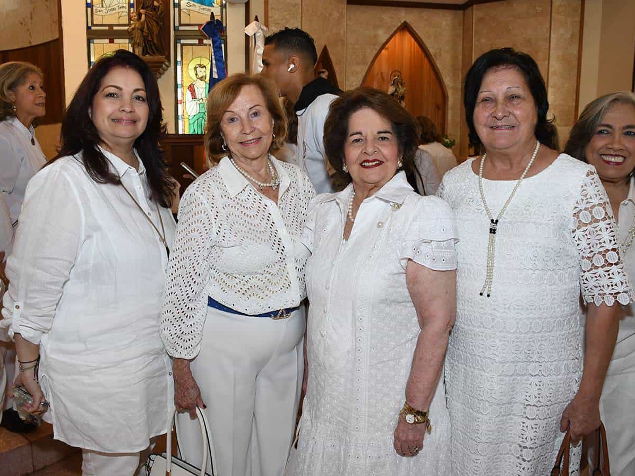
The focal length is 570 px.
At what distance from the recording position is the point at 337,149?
2.02 metres

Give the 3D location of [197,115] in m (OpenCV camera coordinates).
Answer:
(-1.36, -1.39, 6.41)

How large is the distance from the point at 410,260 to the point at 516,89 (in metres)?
0.71

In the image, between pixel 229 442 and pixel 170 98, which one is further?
pixel 170 98

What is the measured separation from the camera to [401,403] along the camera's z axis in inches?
70.8

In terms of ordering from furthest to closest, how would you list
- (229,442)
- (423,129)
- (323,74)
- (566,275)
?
(423,129)
(323,74)
(229,442)
(566,275)

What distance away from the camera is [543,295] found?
181 centimetres

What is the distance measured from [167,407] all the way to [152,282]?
0.48 metres

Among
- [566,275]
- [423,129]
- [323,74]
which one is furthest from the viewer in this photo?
[423,129]

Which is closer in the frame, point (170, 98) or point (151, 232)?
point (151, 232)

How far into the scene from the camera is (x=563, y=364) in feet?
6.10

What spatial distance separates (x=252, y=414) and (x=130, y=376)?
0.50m

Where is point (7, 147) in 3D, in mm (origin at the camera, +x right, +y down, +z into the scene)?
(-2008, -585, 3666)

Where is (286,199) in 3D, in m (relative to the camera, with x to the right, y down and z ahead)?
(-0.12, -0.15, 2.19)

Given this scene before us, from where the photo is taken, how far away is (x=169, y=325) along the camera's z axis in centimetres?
196

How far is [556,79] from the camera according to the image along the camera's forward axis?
377 inches

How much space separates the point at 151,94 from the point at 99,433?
1.25 m

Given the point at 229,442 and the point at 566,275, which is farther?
the point at 229,442

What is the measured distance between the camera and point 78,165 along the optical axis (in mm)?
1927

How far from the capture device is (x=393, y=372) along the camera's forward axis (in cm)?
179

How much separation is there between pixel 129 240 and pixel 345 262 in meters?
0.75

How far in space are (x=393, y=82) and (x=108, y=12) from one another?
6.08 meters

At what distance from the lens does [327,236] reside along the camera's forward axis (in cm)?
197
